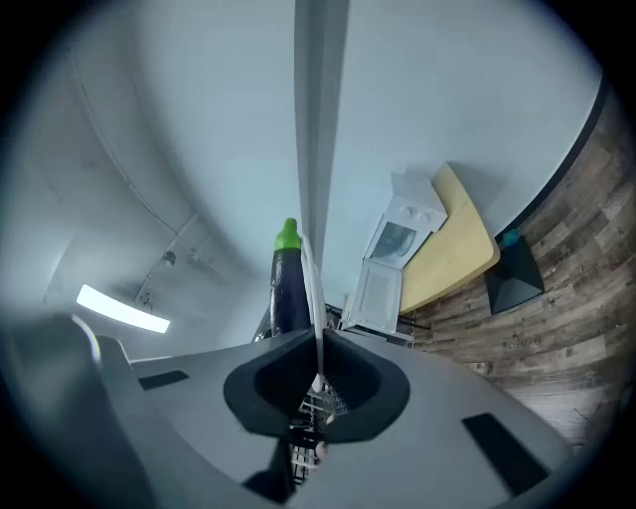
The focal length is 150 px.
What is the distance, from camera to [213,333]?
2.403 metres

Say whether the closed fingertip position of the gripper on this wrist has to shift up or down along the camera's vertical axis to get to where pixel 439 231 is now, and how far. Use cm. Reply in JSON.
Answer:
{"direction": "up", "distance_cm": 14.7}

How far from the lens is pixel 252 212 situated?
1.298 meters

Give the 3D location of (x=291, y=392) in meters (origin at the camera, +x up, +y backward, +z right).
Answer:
(-0.076, -0.064, -0.016)

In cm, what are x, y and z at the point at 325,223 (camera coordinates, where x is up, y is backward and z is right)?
(26.8, -132.3, 4.2)

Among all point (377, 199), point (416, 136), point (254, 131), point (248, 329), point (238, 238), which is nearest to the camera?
point (416, 136)

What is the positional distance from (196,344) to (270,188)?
3.237m

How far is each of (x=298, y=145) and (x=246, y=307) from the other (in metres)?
2.905

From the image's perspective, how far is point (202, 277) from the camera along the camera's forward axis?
7.550ft

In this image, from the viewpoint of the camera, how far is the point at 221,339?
2370 millimetres

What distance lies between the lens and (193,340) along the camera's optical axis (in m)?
2.131

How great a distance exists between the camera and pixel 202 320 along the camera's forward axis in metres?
2.467

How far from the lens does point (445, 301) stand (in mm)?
1117

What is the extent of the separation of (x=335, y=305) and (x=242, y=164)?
249.3cm

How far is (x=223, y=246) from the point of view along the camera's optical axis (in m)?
2.324

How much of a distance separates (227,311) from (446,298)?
3480 mm

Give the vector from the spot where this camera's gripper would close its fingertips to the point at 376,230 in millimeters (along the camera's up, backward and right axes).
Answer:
(165, -597, 276)

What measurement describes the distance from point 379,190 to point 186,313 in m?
3.398

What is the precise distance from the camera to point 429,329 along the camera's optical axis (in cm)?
120.2

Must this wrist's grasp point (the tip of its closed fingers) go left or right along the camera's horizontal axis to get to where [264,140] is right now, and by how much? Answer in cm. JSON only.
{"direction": "left", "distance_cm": 31.5}

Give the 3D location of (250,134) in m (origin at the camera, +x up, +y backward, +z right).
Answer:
(0.695, -0.701, -0.410)

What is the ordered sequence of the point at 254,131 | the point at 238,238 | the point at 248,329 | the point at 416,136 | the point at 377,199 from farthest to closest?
the point at 248,329 → the point at 238,238 → the point at 377,199 → the point at 254,131 → the point at 416,136

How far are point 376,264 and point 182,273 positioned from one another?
2.738m

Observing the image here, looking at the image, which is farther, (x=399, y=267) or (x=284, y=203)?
(x=284, y=203)

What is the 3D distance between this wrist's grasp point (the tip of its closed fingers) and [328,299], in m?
2.775

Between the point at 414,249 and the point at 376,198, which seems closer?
the point at 414,249

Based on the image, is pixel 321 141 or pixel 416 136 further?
pixel 321 141
